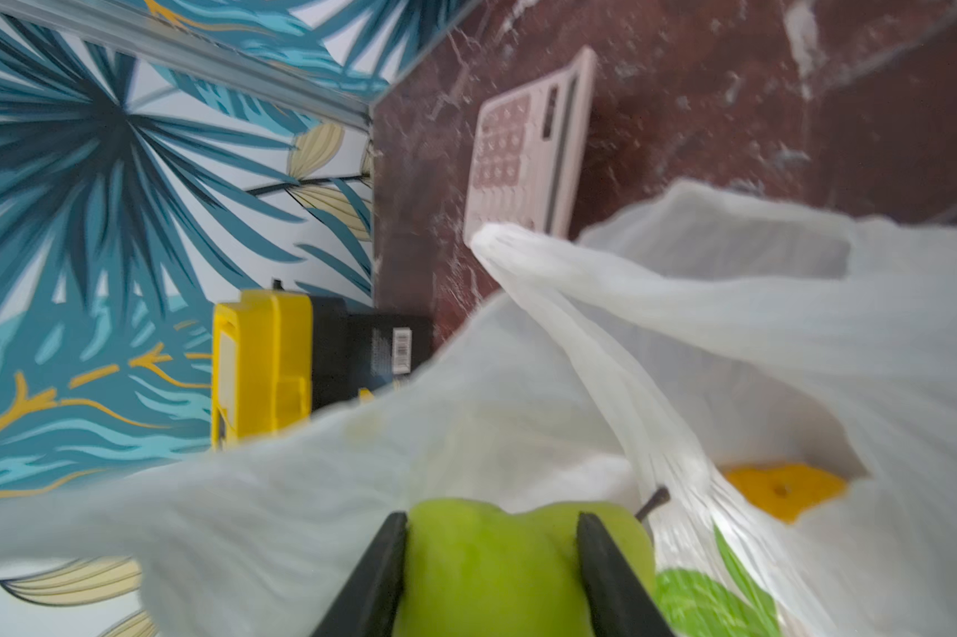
For which would a laser rangefinder at the camera measure a longer light flight time: the pale pink calculator at pixel [534, 120] or the green pear at pixel [474, 604]? The pale pink calculator
Suppose the pale pink calculator at pixel [534, 120] and the green pear at pixel [474, 604] were shifted, keeping their distances from the camera, so it looked straight through both. Which would be at the back, the pale pink calculator at pixel [534, 120] or the green pear at pixel [474, 604]? The pale pink calculator
